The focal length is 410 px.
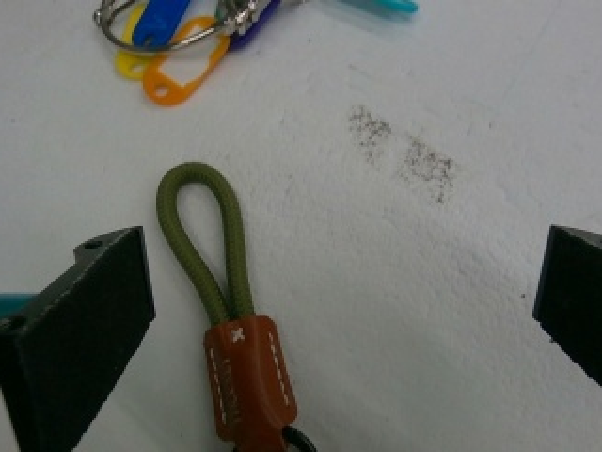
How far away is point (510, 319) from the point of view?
0.452 feet

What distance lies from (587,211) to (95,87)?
0.209 m

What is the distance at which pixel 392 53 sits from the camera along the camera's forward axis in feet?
0.615

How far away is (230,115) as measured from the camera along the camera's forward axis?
0.567ft

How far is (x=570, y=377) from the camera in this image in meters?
0.130

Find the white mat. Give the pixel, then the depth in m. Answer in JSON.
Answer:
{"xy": [467, 311], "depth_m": 0.139}

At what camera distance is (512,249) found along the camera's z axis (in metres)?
0.148

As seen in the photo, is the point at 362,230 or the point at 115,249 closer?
the point at 115,249

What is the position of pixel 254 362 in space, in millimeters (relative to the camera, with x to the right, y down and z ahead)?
(-14, 41, 124)

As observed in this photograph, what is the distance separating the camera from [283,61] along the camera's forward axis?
0.608 feet

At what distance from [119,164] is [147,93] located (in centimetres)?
3.6

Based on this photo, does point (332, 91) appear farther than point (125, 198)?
Yes

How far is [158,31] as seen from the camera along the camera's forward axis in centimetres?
18.0

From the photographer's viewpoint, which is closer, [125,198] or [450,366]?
[450,366]

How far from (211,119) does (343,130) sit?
0.055 m

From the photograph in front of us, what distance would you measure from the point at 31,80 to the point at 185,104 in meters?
0.073

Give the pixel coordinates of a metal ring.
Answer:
[174,38]

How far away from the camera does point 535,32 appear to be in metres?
0.193

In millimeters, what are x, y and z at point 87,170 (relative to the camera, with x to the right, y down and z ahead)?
(-85, -22, 162)
